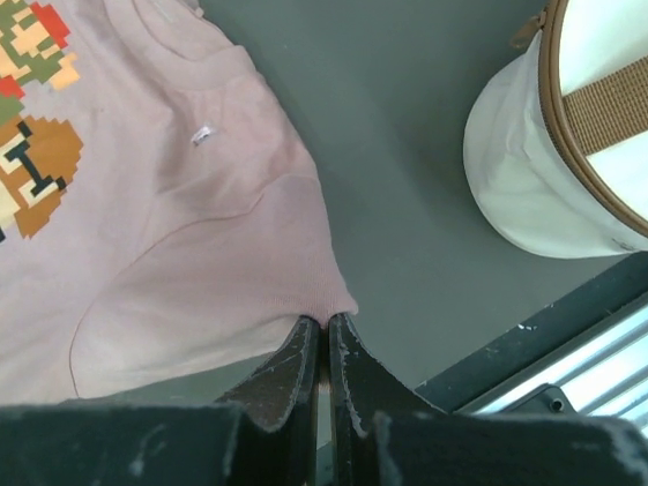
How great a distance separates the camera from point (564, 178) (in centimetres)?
20.1

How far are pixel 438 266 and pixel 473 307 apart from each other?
0.04 m

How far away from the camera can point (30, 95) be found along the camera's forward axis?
358mm

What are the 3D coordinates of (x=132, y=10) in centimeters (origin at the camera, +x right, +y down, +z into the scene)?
(-14.7, -17.8, 35.5)

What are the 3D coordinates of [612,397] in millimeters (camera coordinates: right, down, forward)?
(225, 120, 338)

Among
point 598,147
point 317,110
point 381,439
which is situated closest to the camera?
point 381,439

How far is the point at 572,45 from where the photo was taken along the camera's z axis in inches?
6.81

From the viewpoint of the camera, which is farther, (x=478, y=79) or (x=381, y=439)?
(x=478, y=79)

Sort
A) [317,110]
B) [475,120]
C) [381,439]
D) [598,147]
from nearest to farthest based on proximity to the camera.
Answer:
[381,439] → [598,147] → [475,120] → [317,110]

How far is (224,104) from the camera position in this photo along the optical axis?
0.35 metres

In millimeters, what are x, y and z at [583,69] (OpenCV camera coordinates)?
(100, -67, 172)

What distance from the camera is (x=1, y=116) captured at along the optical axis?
1.176ft

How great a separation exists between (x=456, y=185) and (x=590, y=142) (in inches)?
6.85

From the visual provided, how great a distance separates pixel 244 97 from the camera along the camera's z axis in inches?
13.54

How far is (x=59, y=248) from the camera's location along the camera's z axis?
0.35 metres

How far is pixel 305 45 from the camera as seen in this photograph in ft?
1.16

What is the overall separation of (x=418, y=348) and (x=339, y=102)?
200mm

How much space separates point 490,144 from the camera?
0.26m

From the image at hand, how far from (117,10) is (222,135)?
129mm

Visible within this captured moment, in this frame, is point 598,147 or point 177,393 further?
point 177,393

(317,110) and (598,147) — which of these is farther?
(317,110)

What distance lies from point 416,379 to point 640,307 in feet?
0.60

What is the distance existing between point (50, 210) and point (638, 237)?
0.39 m
